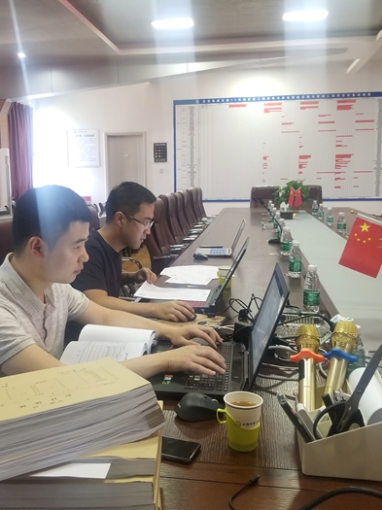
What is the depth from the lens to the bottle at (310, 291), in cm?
196.2
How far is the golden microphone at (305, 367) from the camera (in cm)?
101.8
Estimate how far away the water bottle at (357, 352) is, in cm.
126.9
